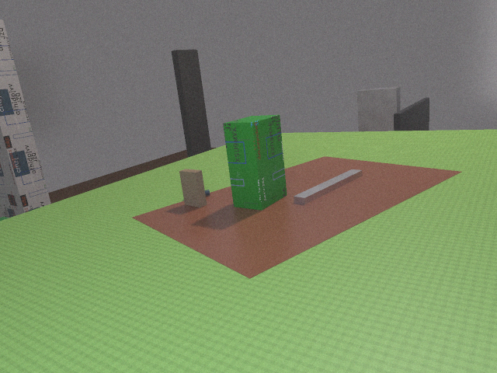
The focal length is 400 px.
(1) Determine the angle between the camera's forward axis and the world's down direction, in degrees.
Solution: 74 deg.
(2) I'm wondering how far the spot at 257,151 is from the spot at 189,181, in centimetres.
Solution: 13 cm.
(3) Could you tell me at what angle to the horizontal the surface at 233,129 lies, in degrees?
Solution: 90 deg.
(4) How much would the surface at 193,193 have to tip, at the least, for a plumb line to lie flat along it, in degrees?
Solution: 0 deg.
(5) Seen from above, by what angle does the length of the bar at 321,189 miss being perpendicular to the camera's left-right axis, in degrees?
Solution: 46 deg.
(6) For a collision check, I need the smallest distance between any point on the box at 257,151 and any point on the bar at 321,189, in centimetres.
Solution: 3 cm.
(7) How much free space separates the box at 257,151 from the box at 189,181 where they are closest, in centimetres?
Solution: 5 cm.
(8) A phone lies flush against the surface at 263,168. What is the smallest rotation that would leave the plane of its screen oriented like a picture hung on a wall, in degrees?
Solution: 0 deg.
